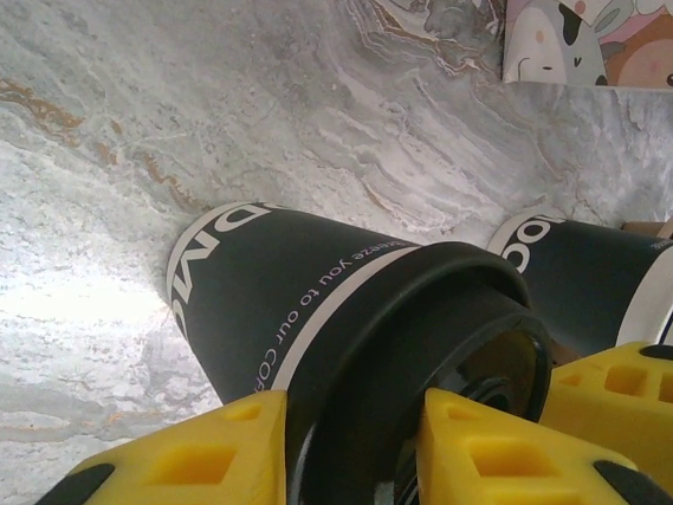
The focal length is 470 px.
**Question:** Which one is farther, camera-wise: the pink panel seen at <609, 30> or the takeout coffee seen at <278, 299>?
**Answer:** The pink panel.

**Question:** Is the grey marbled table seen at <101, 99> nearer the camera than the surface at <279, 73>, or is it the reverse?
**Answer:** The grey marbled table seen at <101, 99>.

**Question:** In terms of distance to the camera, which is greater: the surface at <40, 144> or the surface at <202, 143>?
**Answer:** The surface at <202, 143>.

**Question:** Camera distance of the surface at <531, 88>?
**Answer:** 26.7 centimetres.

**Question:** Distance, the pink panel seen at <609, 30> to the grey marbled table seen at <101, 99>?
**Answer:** 20.4 centimetres.

